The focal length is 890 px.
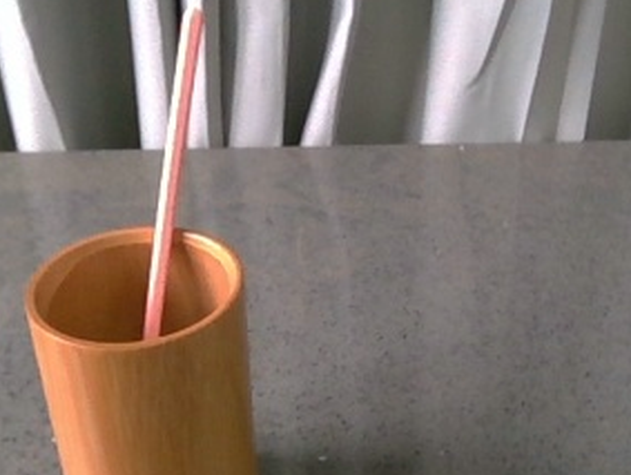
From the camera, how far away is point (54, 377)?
30.9cm

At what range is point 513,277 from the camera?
0.56 meters

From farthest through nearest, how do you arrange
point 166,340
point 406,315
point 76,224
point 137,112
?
point 137,112 > point 76,224 > point 406,315 > point 166,340

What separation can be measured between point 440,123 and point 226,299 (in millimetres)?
438

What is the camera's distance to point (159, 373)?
11.73 inches

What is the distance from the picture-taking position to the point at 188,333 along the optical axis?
29.8 centimetres

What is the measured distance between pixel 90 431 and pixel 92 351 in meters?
0.04

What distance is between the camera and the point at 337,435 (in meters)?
0.44

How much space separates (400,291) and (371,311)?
0.03m

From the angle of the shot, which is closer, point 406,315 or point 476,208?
point 406,315

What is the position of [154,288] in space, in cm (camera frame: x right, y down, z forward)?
(-6.4, 2.1, 35.0)

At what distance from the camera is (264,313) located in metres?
0.53

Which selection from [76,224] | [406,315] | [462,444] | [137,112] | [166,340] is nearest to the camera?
[166,340]

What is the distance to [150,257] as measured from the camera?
0.36 m

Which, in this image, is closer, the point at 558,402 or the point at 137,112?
the point at 558,402

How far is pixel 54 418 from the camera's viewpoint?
1.072ft

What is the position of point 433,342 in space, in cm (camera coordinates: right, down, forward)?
(6.7, 6.0, 50.4)

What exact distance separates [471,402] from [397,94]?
0.34m

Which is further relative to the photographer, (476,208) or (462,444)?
(476,208)

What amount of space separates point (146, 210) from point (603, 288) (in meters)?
0.31

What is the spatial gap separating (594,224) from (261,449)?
309 mm

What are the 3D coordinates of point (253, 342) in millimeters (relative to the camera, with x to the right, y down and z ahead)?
(-36, 60, 503)

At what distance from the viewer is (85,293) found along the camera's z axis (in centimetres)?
35.0
